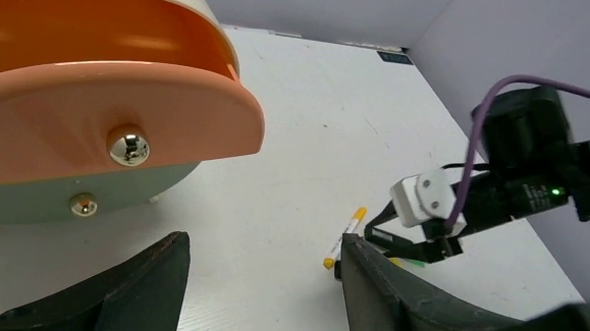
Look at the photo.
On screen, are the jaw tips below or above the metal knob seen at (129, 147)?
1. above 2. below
2. below
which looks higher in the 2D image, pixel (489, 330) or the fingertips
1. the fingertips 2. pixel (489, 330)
1. the fingertips
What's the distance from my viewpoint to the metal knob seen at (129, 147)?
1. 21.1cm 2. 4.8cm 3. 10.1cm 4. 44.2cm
1. 21.1cm
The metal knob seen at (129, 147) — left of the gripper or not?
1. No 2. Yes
2. Yes
